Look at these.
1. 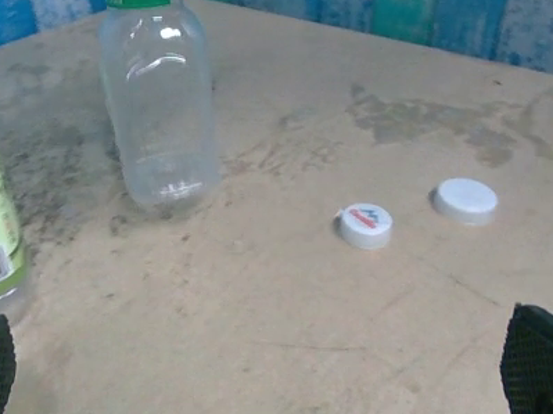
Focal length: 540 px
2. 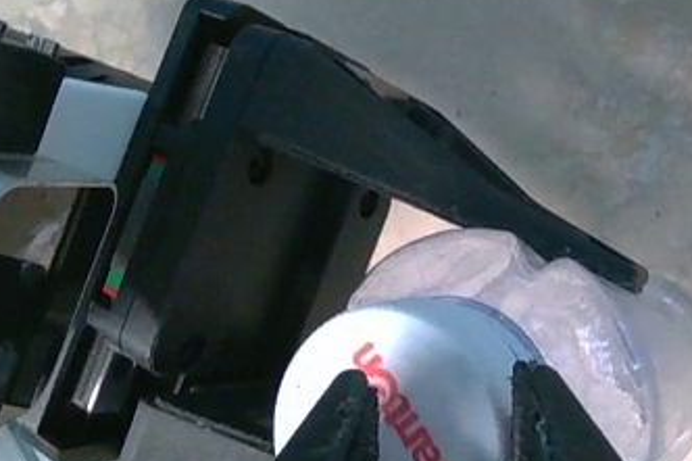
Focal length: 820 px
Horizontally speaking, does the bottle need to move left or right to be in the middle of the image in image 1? right
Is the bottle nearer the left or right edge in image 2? right
